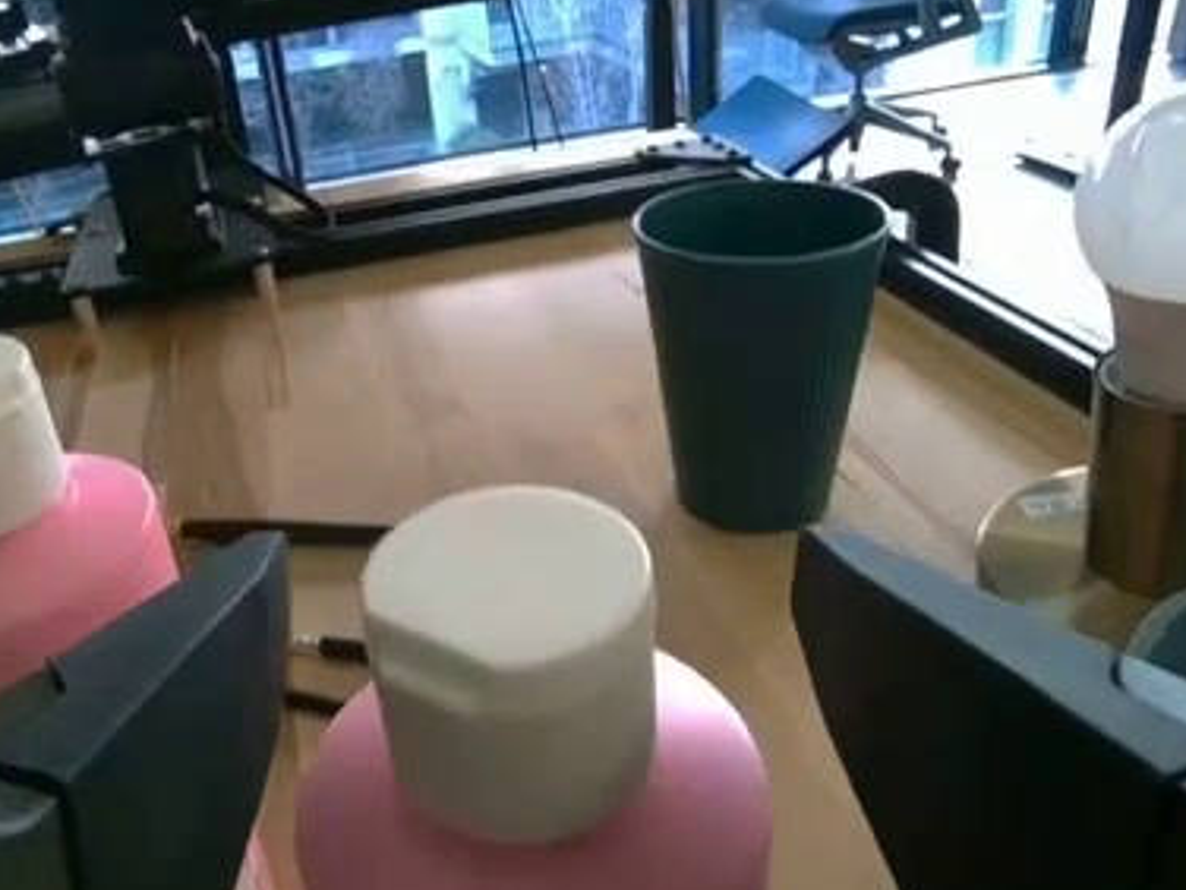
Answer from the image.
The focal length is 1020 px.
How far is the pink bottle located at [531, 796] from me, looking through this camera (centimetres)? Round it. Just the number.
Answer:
9
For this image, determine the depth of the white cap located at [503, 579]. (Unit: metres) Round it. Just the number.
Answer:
0.09
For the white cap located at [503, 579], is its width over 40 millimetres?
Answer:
no
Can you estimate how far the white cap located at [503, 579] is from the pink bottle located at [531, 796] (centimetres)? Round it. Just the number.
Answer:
2
